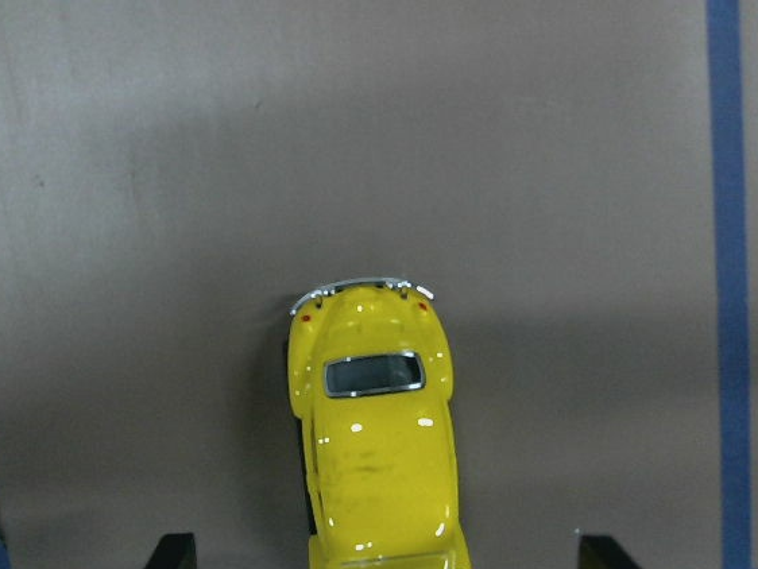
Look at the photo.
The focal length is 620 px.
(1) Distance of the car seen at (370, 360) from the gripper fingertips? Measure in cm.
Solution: Around 4.9 cm, I'd say.
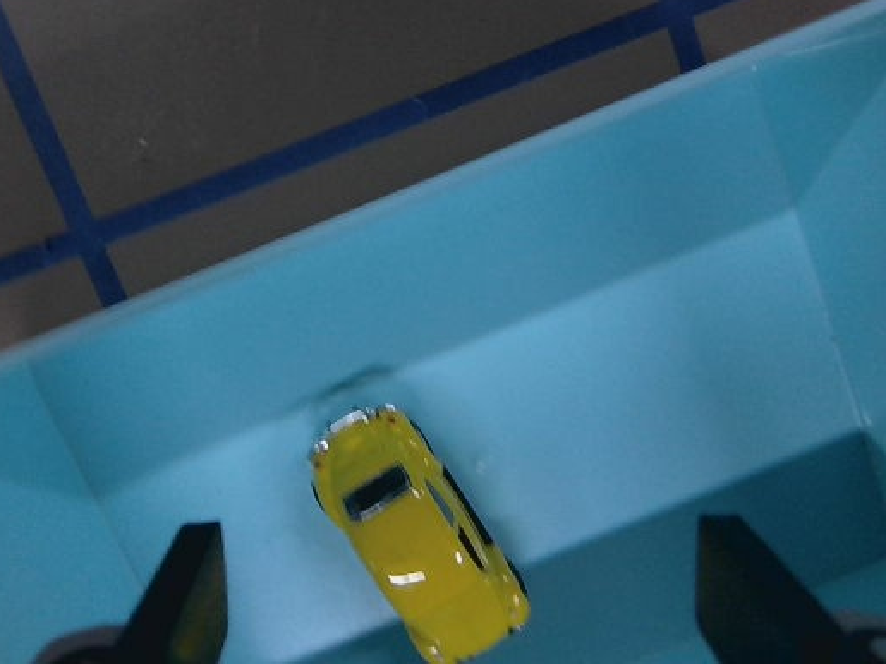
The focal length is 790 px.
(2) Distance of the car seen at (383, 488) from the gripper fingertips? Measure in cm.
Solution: Around 12.8 cm, I'd say.
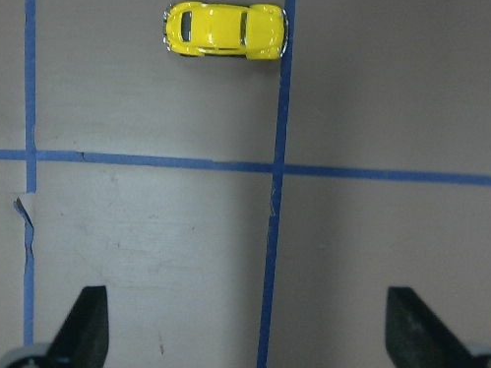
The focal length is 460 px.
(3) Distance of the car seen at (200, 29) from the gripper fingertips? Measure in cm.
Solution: Around 28.0 cm, I'd say.
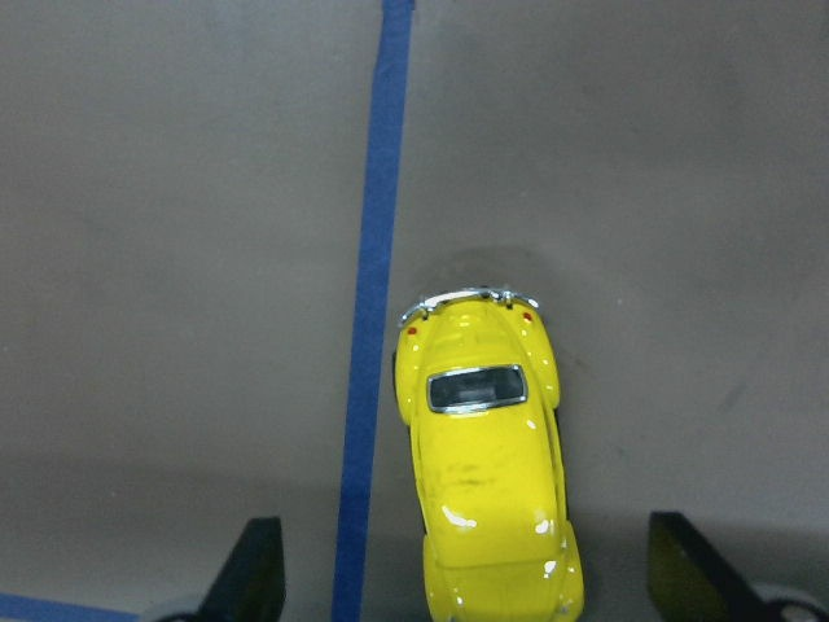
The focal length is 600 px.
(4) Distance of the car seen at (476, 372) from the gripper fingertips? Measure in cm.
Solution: Around 4.2 cm, I'd say.
